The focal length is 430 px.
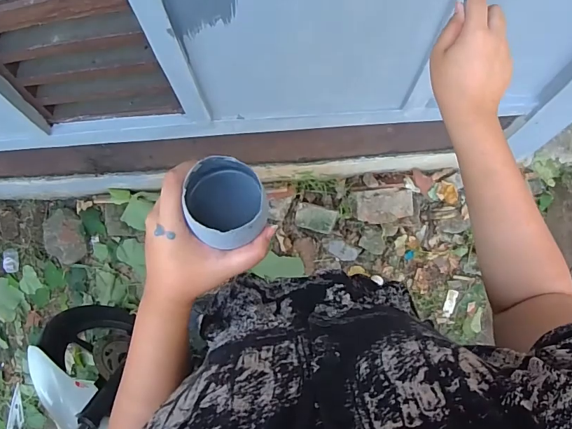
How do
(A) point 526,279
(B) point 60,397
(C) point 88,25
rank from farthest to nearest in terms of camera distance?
1. (B) point 60,397
2. (C) point 88,25
3. (A) point 526,279

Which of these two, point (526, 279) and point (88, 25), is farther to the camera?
point (88, 25)

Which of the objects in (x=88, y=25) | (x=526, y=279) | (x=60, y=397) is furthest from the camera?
(x=60, y=397)

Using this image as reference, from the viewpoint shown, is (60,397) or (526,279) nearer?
(526,279)

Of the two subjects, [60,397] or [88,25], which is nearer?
[88,25]

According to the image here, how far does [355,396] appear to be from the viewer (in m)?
0.272

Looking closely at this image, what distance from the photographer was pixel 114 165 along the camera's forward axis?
1.270m

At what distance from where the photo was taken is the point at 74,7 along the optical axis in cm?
56.2

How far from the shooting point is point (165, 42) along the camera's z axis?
0.624 metres

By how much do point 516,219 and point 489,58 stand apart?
0.163m

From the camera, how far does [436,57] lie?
0.389 m

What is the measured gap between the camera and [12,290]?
4.785 ft

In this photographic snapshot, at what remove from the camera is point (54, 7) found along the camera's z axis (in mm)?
552

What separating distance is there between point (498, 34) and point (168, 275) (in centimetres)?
39.3

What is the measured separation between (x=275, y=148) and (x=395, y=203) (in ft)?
1.453

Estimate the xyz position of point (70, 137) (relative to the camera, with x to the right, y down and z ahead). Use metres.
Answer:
(-0.525, -0.163, 0.935)

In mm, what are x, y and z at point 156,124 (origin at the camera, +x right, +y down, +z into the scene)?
(-294, -191, 922)

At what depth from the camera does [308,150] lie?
3.940 ft

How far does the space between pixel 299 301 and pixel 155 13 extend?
430mm

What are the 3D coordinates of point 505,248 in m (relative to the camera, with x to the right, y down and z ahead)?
(0.218, 0.041, 0.395)

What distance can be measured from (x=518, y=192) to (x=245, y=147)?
0.871m

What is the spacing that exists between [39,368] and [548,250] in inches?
44.92

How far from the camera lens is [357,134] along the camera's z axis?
109.6cm
